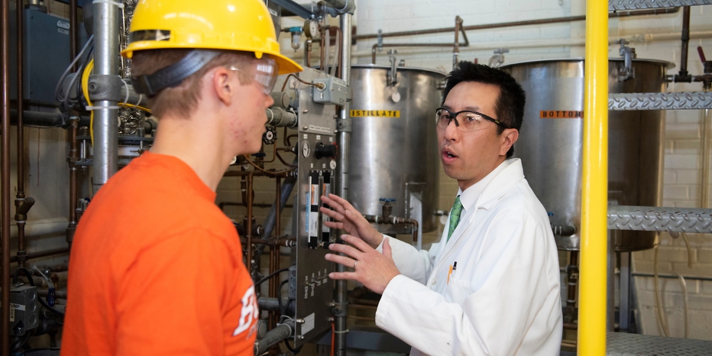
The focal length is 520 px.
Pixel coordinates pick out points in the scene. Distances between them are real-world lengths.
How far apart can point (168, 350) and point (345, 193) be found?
71.4 inches

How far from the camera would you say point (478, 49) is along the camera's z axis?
10.3 feet

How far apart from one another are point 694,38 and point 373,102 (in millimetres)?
1808

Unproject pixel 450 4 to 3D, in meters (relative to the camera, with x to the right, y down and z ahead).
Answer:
(0.58, -1.08, 3.23)

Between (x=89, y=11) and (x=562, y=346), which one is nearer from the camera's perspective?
(x=89, y=11)

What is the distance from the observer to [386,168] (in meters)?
2.61

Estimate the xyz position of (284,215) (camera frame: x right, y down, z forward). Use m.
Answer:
(-0.48, 0.25, 3.47)

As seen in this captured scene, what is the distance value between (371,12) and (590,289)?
288cm

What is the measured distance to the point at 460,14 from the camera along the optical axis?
3.21m

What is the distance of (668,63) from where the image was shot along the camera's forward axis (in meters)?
2.50

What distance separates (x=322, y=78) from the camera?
2139 millimetres

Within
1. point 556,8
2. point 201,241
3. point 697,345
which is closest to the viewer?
point 201,241

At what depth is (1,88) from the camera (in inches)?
74.7

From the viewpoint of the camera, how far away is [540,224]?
1.25 m

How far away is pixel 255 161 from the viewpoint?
2.78m

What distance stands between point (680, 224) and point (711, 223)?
0.06 metres

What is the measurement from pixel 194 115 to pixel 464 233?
2.84 feet

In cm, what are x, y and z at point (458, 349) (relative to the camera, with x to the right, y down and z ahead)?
(23, 38, 115)

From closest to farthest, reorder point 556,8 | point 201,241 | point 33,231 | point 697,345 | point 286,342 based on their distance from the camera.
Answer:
point 201,241
point 697,345
point 286,342
point 33,231
point 556,8

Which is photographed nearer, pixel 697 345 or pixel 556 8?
pixel 697 345

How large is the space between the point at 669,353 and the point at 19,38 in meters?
2.67

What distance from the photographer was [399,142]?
262 cm

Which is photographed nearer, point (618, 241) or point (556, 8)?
point (618, 241)
